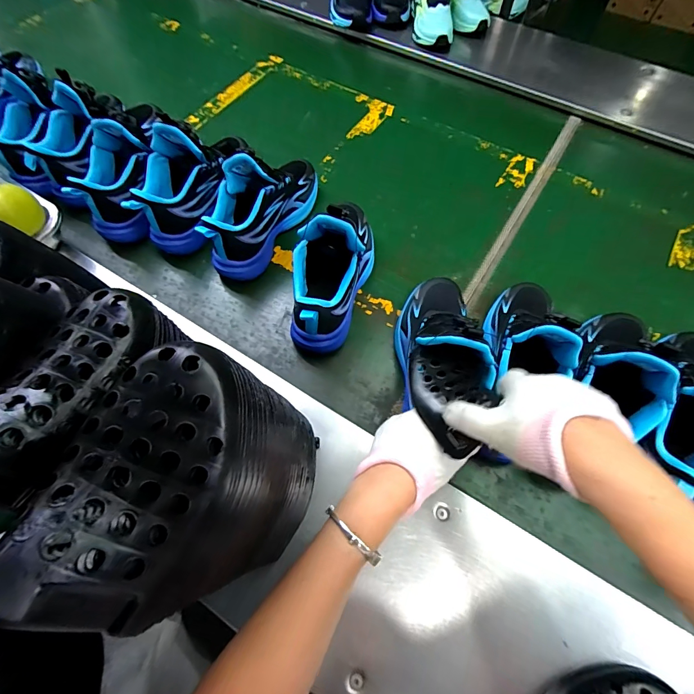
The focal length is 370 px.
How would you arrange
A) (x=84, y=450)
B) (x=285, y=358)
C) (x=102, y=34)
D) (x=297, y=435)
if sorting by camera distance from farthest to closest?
1. (x=102, y=34)
2. (x=285, y=358)
3. (x=297, y=435)
4. (x=84, y=450)

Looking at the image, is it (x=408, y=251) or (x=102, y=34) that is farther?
(x=102, y=34)

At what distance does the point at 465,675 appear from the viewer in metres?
0.368

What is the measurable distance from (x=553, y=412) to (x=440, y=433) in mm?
107

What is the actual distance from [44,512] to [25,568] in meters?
0.023

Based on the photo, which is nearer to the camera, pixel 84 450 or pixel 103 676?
pixel 84 450

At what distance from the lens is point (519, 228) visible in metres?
0.634

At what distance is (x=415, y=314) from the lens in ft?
1.623

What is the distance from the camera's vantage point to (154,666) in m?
0.371

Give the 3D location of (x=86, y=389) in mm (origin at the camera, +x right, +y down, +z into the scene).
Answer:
(-155, 25, 222)

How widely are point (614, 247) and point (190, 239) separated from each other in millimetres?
695

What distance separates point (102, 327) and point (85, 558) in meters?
0.137

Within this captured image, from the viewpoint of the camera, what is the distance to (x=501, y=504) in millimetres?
440

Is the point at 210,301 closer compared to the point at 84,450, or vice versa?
the point at 84,450

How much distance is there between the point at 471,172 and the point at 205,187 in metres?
0.475

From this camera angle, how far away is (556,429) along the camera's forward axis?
9.86 inches

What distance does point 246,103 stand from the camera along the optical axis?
2.588 ft

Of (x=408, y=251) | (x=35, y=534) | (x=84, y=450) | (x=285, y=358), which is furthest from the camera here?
(x=408, y=251)

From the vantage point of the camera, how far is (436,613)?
388 millimetres

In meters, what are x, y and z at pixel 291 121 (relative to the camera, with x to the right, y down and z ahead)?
(-0.114, -0.459, 0.756)

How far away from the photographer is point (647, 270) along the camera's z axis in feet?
1.999

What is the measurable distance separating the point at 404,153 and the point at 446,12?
0.383m

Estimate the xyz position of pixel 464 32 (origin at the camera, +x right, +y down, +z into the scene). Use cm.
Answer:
(27.5, -73.4, 87.1)
